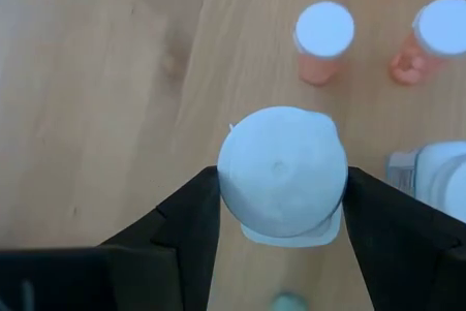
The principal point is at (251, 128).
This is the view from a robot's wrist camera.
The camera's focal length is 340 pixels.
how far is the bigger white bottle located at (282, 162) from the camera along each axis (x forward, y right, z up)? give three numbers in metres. (0.101, 0.009, -0.010)
